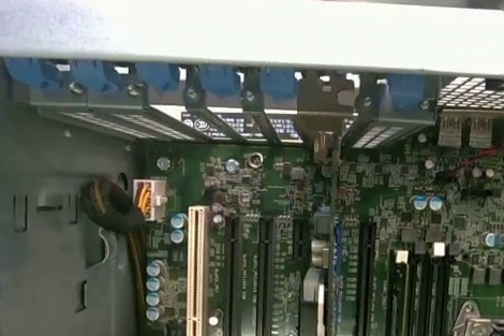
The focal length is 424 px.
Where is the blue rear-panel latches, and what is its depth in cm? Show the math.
Location: (218, 81)
Opposite edges: (202, 80), (239, 80)
Size in pixels = 239 − 202 = 37 px
True size ≈ 1.2 cm
Distance from the camera = focal length × true size / size in pixels = 424 × 1.2 / 37 = 13.8 cm
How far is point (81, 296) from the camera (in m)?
0.20
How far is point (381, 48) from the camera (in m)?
0.11
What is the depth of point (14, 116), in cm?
15.0
